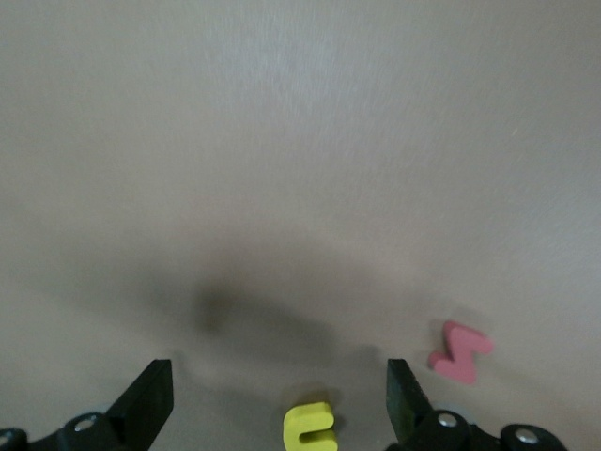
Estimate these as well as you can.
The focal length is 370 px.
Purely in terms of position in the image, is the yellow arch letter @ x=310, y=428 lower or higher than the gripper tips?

In the image, the yellow arch letter @ x=310, y=428 appears lower than the gripper tips.

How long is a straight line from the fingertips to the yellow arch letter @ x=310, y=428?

Straight-line range from the fingertips to the yellow arch letter @ x=310, y=428: 1.2 inches.

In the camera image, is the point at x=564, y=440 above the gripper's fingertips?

No.

